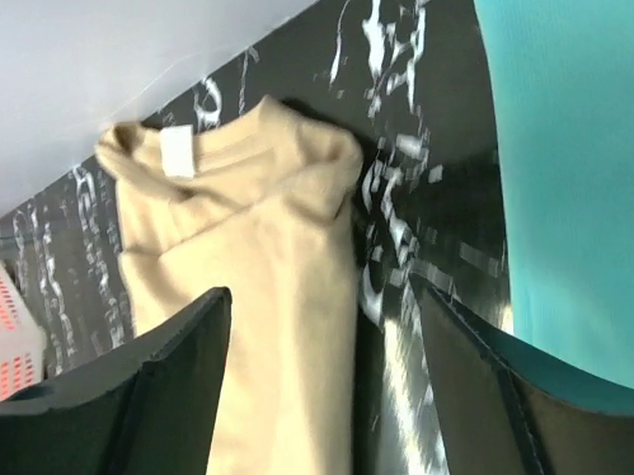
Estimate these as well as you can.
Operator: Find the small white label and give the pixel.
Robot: (179, 154)
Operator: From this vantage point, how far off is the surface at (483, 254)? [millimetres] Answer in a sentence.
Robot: The camera is 185 millimeters from the surface at (483, 254).
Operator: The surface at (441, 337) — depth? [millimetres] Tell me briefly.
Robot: Looks like 125 millimeters.
